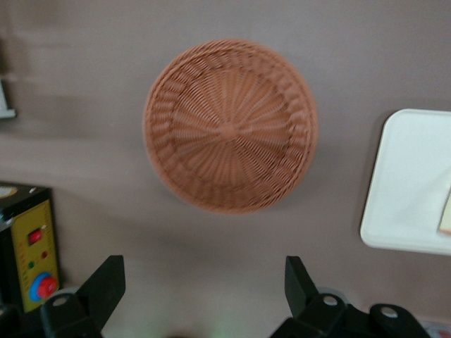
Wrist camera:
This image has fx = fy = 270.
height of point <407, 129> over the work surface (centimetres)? 0.0 cm
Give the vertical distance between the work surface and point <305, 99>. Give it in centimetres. 5.6 cm
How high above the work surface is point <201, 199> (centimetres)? 4.3 cm
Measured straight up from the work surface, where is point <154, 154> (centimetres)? 4.8 cm
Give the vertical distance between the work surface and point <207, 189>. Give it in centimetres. 2.1 cm
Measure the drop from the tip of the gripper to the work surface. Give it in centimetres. 36.8 cm
